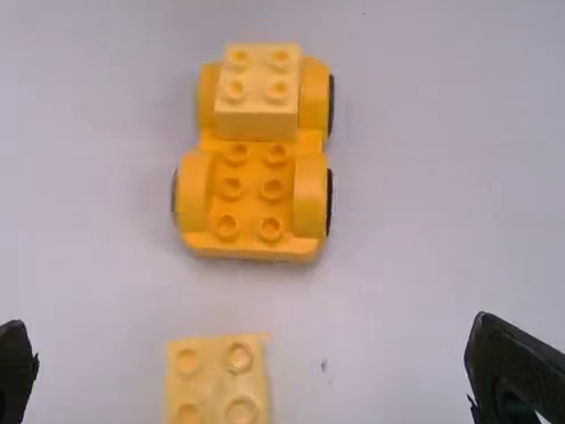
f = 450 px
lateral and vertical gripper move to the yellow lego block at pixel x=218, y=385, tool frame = left 0.010m / down 0.051m
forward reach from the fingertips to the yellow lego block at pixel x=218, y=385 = 0.030m
